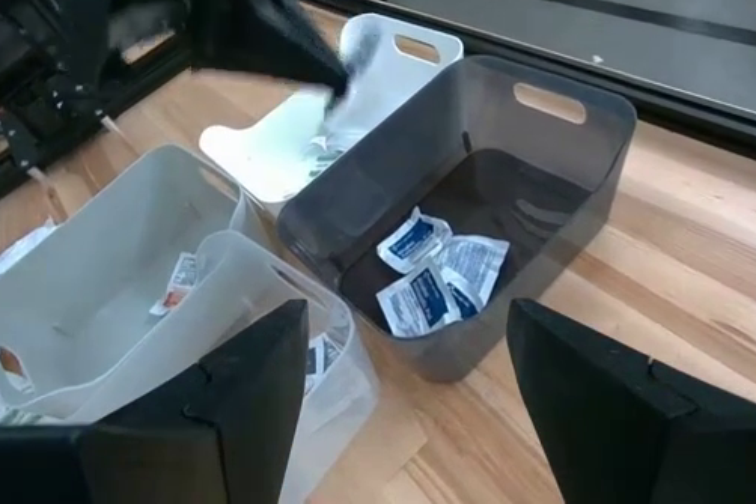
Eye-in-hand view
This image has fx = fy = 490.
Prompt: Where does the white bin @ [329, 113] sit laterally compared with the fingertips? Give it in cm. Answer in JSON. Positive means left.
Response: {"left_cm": 4.9}

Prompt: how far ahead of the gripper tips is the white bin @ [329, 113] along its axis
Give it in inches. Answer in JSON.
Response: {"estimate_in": 14.8}

